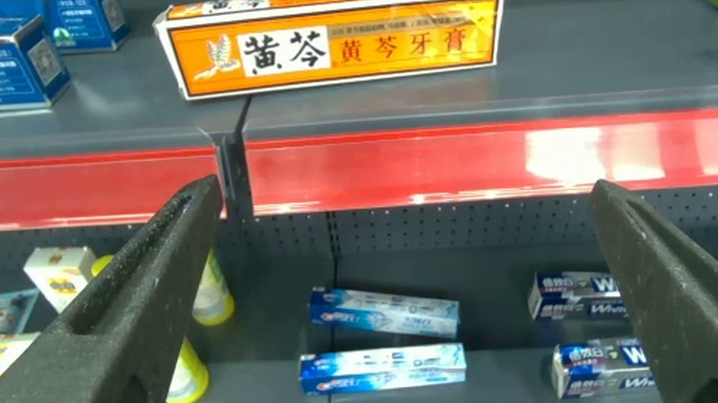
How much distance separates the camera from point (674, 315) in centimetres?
In this image, the depth of point (674, 315) is roughly 8.8 centimetres.
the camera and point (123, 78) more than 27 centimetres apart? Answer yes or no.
Yes
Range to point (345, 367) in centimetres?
Point (345, 367) is at a depth of 54.2 centimetres.
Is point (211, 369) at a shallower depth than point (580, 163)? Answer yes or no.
No
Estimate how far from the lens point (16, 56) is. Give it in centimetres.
Measured from the camera, point (16, 56) is 31.4 centimetres away.
